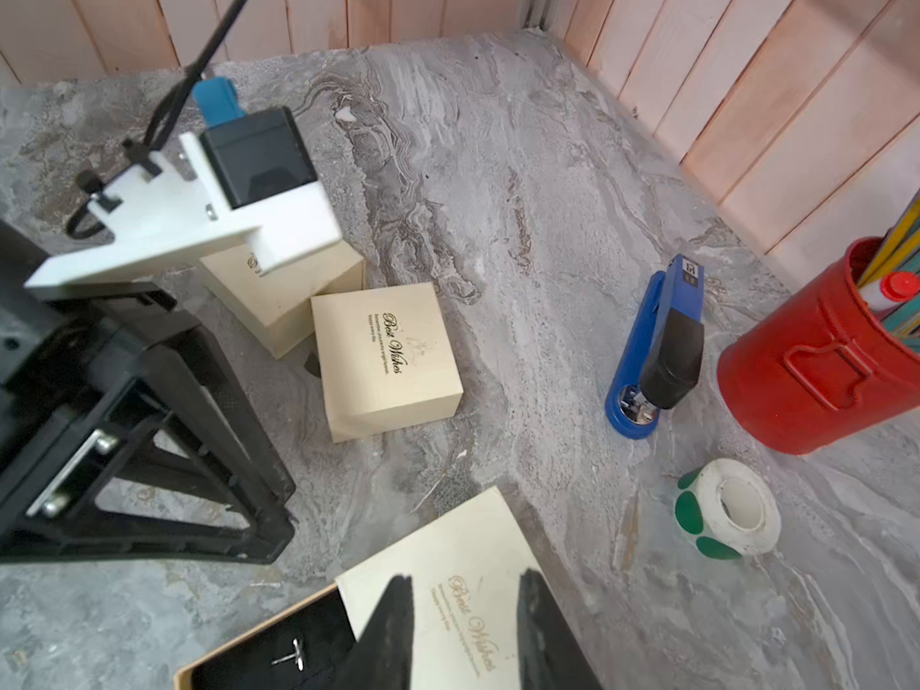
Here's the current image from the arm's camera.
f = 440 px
Q1. Measure the width of the green-dot sticker roll from the image. Answer in inches. No need to be exact.
A1. approx. 2 inches

Q2. How far is the blue stapler seen at [659, 357] located from the red pencil cup seen at [831, 363], in inches? No need to be exact.
A2. approx. 4 inches

Q3. please estimate depth for the cream sleeve
Answer in inches. No need to be exact.
A3. approx. 8 inches

